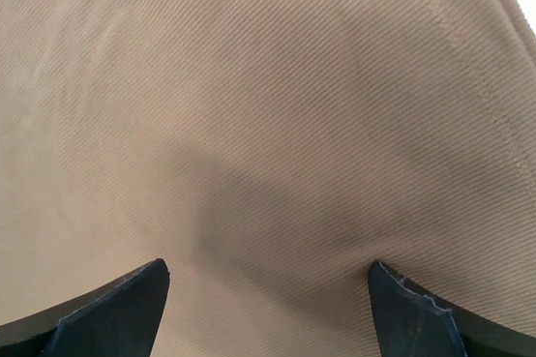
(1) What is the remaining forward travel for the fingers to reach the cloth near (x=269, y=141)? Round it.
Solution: 0.04 m or so.
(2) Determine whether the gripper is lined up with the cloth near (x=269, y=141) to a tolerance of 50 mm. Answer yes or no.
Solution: yes
